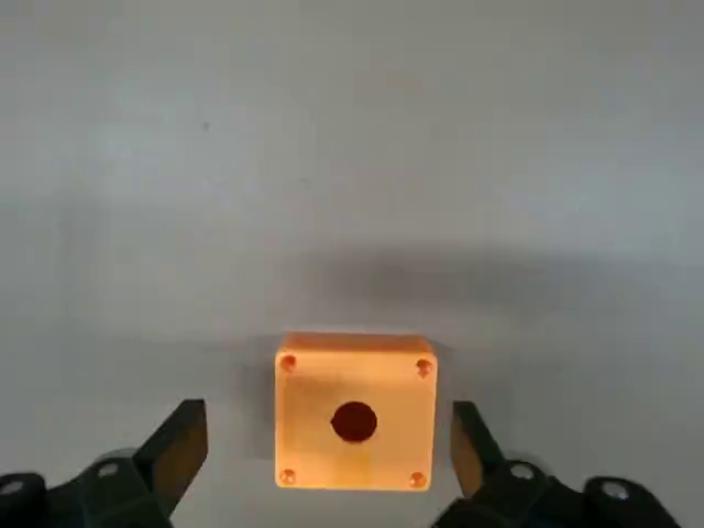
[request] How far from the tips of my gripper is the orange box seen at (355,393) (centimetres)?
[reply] 5.0 centimeters
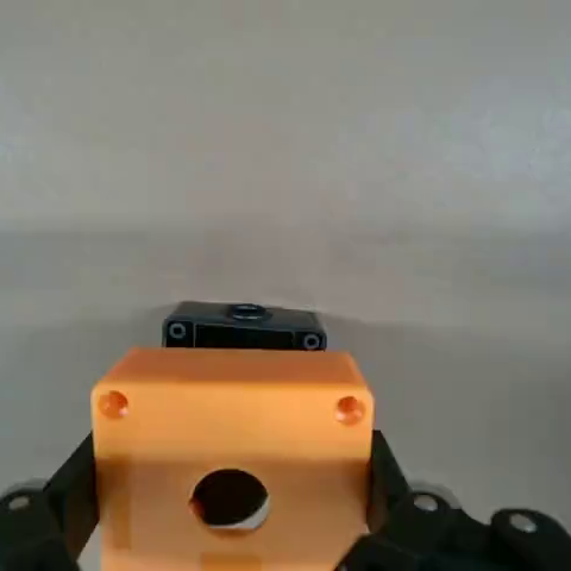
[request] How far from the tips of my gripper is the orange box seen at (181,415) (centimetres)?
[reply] 3.8 centimeters
